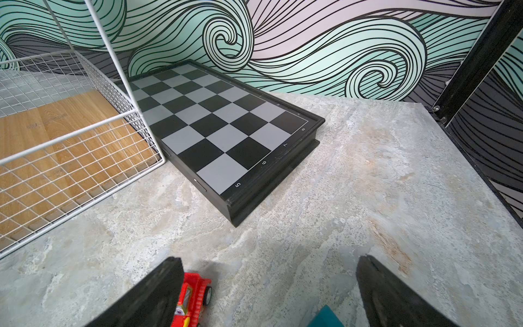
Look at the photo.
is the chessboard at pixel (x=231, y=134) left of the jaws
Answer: Yes.
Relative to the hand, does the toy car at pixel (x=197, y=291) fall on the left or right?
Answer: Left.
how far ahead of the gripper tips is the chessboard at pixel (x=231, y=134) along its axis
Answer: ~18.2 cm.
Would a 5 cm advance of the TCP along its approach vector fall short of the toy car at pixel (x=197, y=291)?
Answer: No.
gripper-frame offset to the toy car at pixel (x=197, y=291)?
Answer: 5.5 cm left, 6.6 cm down and 2.6 cm forward.
